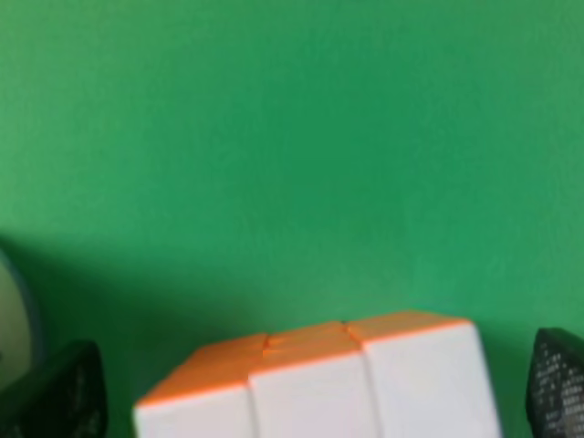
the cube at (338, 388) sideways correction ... 3 millimeters to the right
